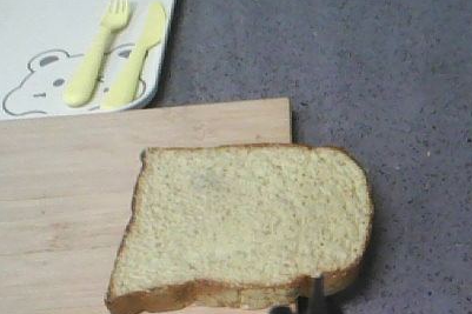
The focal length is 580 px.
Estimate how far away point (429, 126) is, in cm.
41.8
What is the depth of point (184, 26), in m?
0.538
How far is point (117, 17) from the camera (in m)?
0.539
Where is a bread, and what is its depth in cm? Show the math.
Pixel: (234, 226)
Opposite edges: (125, 233), (369, 224)
Size in pixels = √((369 - 125)² + (233 - 224)²) = 244 px
True size ≈ 13.8 cm
Depth = focal length × true size / size in pixels = 580 × 13.8 / 244 = 32.8 cm
